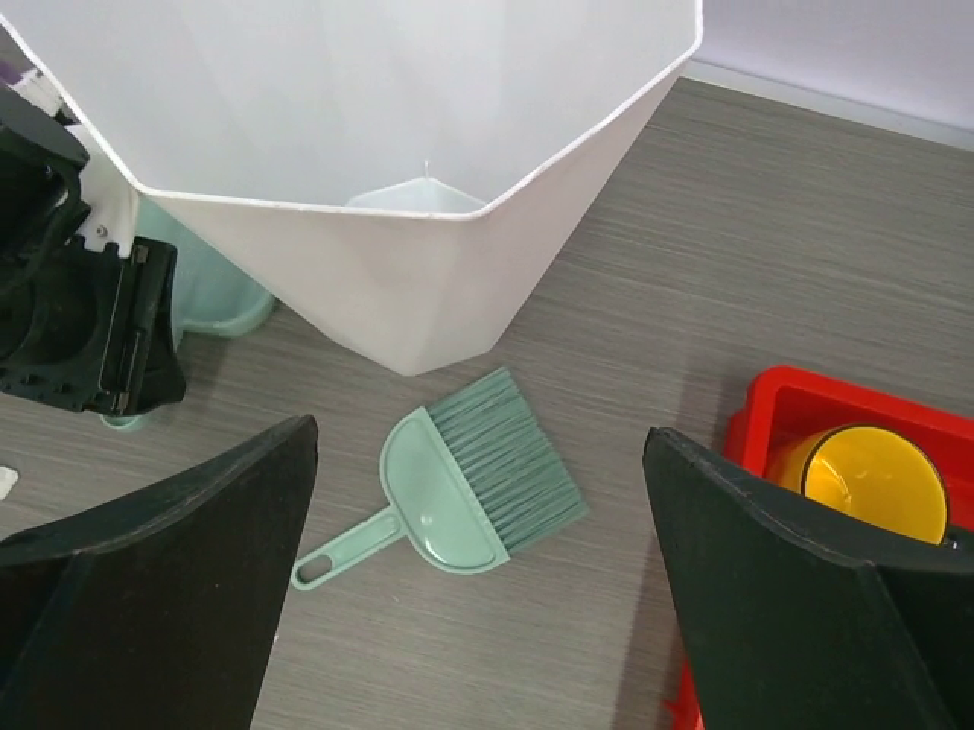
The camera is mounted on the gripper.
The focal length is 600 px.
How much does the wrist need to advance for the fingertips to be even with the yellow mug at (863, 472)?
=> ~4.5 inches
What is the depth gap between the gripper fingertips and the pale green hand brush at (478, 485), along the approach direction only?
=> ~4.7 inches
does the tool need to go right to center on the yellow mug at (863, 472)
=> yep
